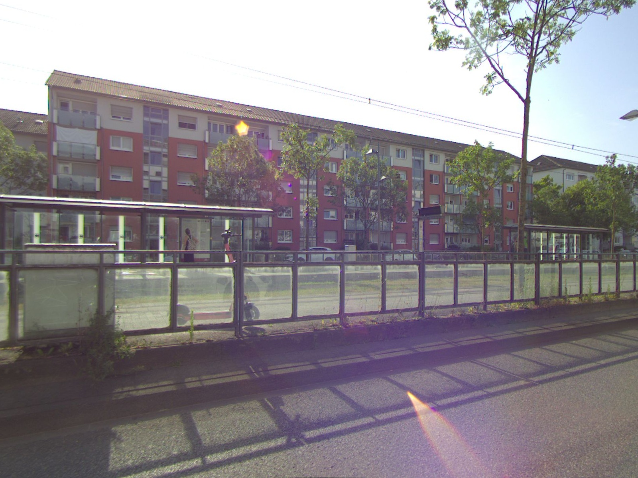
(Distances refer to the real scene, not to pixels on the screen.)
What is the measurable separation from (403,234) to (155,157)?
30.5 meters

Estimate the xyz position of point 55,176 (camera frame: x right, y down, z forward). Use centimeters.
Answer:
(-2209, -503, 3333)

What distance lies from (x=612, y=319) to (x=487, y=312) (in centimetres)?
280

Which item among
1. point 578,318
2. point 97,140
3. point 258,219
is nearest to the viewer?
point 578,318

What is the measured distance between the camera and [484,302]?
23.2ft

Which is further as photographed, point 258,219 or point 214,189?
point 258,219

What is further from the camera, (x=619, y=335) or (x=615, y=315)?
(x=615, y=315)

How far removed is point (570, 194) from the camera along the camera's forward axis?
206 ft

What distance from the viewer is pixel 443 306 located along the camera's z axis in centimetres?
651

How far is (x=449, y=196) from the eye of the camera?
184ft

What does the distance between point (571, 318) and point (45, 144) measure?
3869cm

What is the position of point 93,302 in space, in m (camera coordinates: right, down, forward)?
(-2.22, 0.60, 3.90)

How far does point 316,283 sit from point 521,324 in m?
7.47

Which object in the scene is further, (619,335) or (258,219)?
(258,219)

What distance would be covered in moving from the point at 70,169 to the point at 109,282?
121 ft

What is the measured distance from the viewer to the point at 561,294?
7.68m

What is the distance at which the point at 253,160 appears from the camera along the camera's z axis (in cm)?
2846

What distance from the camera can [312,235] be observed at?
44728mm

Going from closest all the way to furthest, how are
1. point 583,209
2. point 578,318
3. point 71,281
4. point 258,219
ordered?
point 71,281
point 578,318
point 258,219
point 583,209

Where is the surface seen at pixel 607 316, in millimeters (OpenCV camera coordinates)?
(5334, 1367, 7153)

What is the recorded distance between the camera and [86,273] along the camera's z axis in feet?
13.4

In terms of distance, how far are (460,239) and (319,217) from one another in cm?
2414

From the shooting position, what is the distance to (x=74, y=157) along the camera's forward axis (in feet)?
114
